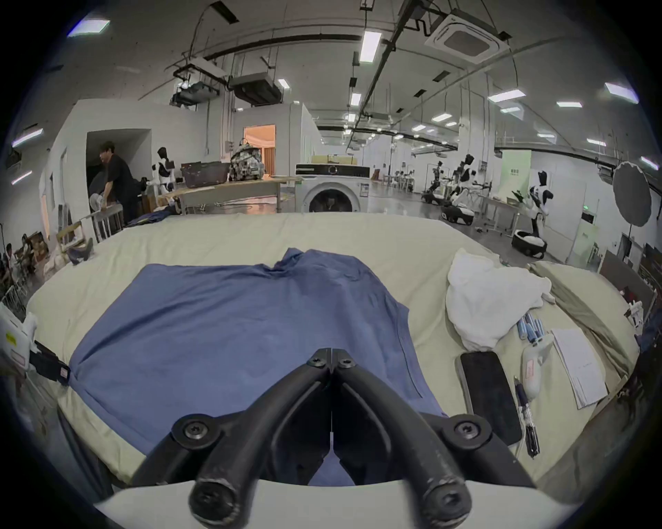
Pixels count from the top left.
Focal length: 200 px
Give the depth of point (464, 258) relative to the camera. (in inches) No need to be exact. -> About 21 in.
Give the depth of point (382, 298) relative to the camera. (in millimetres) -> About 353 mm.
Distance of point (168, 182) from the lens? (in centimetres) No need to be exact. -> About 274 cm.
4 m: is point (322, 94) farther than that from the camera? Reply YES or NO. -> YES.
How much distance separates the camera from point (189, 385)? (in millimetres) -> About 186 mm.
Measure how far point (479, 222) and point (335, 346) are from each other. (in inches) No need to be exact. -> About 211 in.
